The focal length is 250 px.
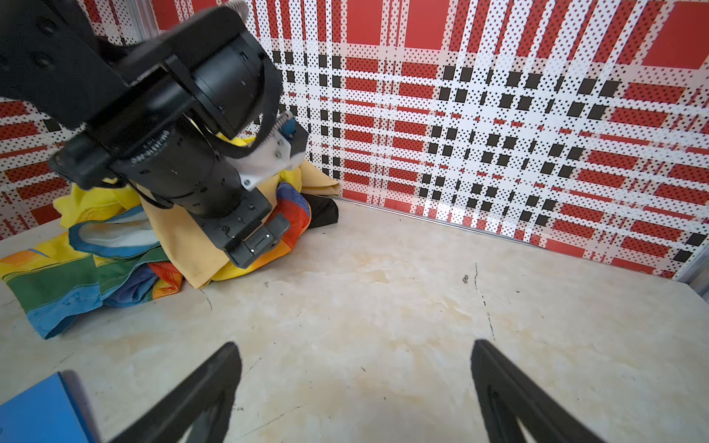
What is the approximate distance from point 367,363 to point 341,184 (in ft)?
1.446

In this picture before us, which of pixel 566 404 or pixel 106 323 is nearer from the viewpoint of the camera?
pixel 566 404

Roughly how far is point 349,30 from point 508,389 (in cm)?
55.9

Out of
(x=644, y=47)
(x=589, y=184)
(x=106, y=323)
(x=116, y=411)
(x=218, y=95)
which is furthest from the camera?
(x=589, y=184)

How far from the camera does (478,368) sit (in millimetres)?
89

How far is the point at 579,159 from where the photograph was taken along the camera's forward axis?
45.2cm

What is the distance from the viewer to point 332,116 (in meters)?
0.570

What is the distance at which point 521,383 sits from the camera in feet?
0.230

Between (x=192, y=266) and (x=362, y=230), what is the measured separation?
11.35 inches

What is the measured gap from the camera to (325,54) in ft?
1.669

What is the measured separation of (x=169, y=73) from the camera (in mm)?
157

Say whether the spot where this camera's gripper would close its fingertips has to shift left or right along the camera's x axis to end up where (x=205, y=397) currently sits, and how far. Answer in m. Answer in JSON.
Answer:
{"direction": "left", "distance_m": 0.047}

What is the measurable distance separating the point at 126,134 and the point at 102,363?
10.08 inches

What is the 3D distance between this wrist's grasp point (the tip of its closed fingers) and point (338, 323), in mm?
242

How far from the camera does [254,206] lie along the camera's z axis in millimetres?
256

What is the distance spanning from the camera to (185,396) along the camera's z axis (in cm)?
7.2

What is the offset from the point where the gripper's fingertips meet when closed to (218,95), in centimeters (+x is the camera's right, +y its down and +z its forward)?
(-9.5, -12.9, 7.6)

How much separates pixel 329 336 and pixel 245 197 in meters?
0.185

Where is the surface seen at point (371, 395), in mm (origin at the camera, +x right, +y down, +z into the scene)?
(15, 173, 255)

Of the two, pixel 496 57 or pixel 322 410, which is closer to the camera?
pixel 322 410

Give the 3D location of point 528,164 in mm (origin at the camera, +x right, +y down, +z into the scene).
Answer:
(337, -95, 486)

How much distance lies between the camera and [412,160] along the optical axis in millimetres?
561

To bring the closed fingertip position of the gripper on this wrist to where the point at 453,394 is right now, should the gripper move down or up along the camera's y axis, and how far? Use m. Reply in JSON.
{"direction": "down", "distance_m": 0.126}

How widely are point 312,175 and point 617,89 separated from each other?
20.99 inches

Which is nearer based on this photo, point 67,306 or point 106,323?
point 67,306

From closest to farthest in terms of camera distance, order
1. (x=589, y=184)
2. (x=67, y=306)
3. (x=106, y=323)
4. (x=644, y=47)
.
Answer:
(x=67, y=306)
(x=106, y=323)
(x=644, y=47)
(x=589, y=184)

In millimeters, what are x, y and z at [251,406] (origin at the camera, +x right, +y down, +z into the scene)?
(-103, 173, 240)
